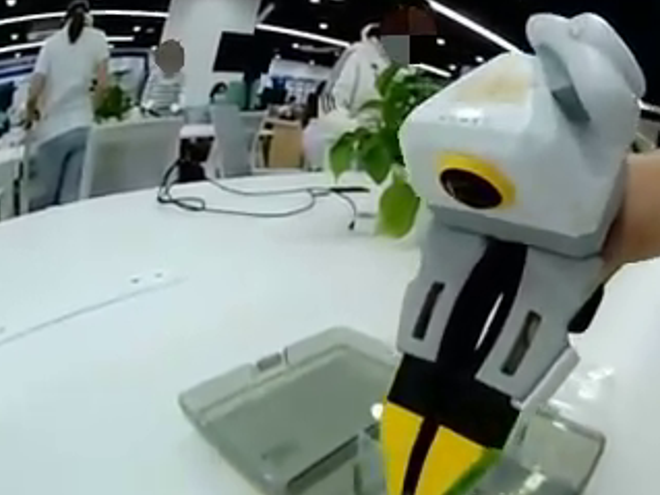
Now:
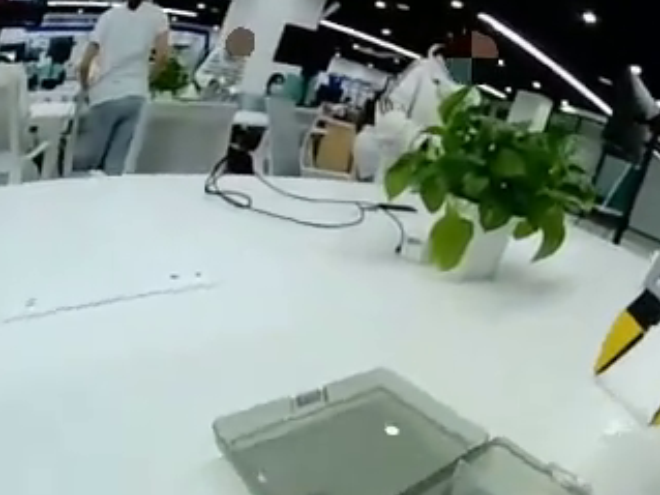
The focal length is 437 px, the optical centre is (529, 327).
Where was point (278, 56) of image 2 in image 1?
[217, 66]
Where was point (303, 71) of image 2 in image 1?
[244, 77]
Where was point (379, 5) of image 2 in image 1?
[314, 0]
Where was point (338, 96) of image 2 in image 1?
[282, 97]
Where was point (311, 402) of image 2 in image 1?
[272, 366]
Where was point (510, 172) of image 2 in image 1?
hidden
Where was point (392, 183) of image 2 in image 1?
[336, 162]
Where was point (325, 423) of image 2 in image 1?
[288, 382]
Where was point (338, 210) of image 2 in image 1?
[289, 199]
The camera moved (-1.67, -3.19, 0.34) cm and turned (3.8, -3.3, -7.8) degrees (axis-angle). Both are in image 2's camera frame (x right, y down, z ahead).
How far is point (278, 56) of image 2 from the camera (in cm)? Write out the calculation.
In image 1: (217, 66)
Lens distortion: too large to triangulate
Estimated depth ~ 264.2 cm
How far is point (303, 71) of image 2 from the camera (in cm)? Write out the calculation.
In image 1: (244, 77)
Lens distortion: too large to triangulate
Estimated depth ~ 292.1 cm
